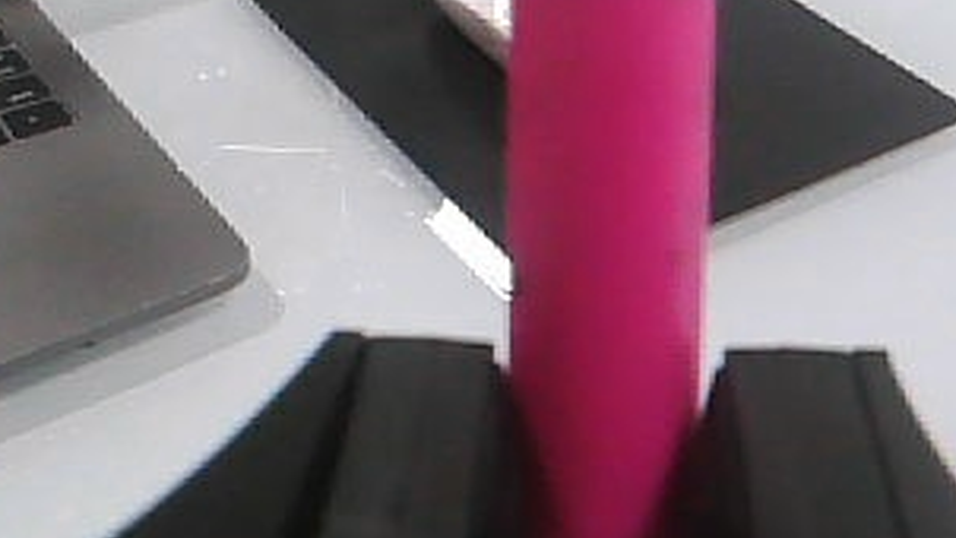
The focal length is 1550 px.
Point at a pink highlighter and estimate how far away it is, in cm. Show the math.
Pixel: (609, 49)
Opposite edges: (515, 394), (699, 399)
Apparent size = √((699 - 515)² + (399 - 394)²) = 184 px
Actual size ≈ 1.3 cm
Distance = focal length · actual size / apparent size = 1550 · 1.3 / 184 = 11.0 cm
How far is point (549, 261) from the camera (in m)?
0.106
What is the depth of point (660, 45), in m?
0.104
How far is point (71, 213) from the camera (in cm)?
42.5
